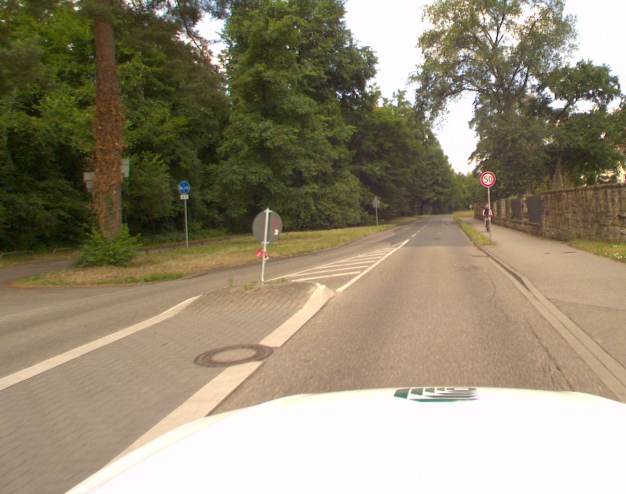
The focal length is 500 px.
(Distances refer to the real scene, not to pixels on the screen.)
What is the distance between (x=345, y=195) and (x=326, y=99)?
28.2ft

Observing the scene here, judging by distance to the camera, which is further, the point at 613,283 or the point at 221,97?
the point at 221,97

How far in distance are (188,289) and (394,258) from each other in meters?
6.26

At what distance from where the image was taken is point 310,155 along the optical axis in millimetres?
28053

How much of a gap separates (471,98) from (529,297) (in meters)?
41.7

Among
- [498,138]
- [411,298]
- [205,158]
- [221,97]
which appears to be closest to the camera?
[411,298]

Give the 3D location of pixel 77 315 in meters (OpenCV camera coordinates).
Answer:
(-3.63, 1.04, 9.47)

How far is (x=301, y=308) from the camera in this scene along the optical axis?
768 centimetres

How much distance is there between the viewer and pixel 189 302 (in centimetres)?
883

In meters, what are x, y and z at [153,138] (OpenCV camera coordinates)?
(-8.74, -6.33, 31.59)

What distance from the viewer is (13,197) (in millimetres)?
24176

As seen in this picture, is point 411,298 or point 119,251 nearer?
point 411,298

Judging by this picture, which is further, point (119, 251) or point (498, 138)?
point (498, 138)

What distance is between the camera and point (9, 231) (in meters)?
25.5

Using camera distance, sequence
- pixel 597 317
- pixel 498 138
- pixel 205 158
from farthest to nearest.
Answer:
1. pixel 205 158
2. pixel 498 138
3. pixel 597 317

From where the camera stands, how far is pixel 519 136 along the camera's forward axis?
40.7 meters

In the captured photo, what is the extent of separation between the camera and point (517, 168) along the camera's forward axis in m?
42.5

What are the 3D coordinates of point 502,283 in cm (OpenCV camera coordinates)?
(358, 69, 901)

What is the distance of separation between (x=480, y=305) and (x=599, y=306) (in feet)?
5.43

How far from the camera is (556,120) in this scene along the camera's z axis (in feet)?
161

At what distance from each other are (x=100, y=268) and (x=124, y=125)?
14.3ft

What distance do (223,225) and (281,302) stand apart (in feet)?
121

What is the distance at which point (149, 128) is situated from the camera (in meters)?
31.9
